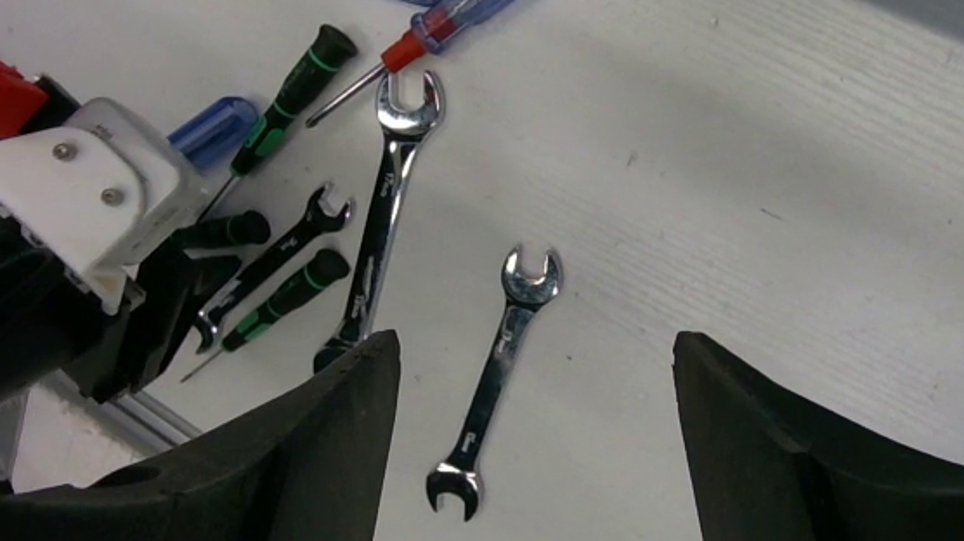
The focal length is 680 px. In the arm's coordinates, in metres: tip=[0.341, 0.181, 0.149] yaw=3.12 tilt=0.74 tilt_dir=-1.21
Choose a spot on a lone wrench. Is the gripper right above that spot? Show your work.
Lone wrench: at (489, 394)
Where the gripper would land: (655, 234)
Error right in the image ≈ -0.081 m
Error up in the image ≈ -0.083 m
Image right, in the arm's axes = (cos(yaw), sin(yaw)) = (cos(3.12), sin(3.12)) = (-1.000, 0.022)
Image up, in the arm's axes = (-sin(yaw), cos(yaw)) = (-0.022, -1.000)
Move = error right × image right + error up × image up = -0.081 × (-1.000, 0.022) + (-0.083) × (-0.022, -1.000) = (0.083, 0.081) m
Goal = tip + move = (0.341, 0.181) + (0.083, 0.081) = (0.424, 0.262) m
Length of the move = √(0.083² + 0.081²) = 0.116 m
Lined up (within 0.02 m)? 0.116 ≥ 0.02, so no
